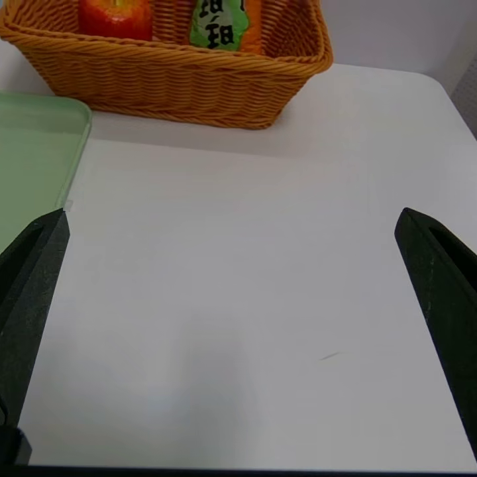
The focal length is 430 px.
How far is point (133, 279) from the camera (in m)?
0.30
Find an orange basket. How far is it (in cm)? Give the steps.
Location: (165, 80)
Edges: (32, 64), (330, 64)
Size in pixels = 330 - 32 = 298 px
Real size ≈ 26.4 cm
Distance from the camera = focal length × real size / size in pixels = 430 × 26.4 / 298 = 38.1 cm
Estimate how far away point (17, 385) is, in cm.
8.7
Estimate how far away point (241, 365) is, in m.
0.27
